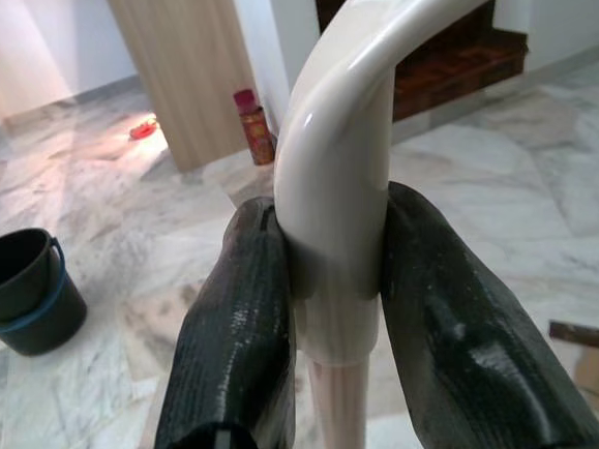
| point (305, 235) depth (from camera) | 0.075 meters |
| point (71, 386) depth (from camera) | 1.007 meters |
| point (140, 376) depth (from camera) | 0.992 meters |
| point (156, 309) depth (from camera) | 1.160 meters |
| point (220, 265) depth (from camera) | 0.067 meters |
